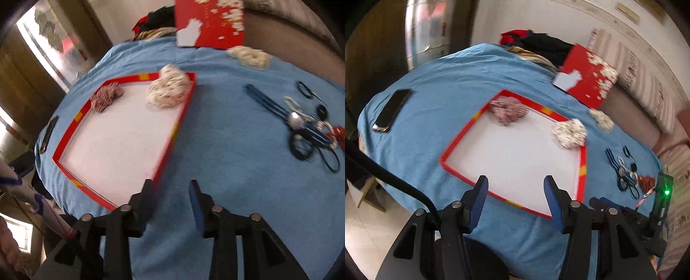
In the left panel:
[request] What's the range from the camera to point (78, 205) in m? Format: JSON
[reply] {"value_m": 0.183}
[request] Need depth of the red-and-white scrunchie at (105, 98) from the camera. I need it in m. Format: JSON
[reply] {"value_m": 0.263}
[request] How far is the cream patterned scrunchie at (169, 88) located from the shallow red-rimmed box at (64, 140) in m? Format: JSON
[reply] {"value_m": 0.268}
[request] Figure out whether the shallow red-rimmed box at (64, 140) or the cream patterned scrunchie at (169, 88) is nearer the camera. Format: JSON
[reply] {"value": "cream patterned scrunchie"}
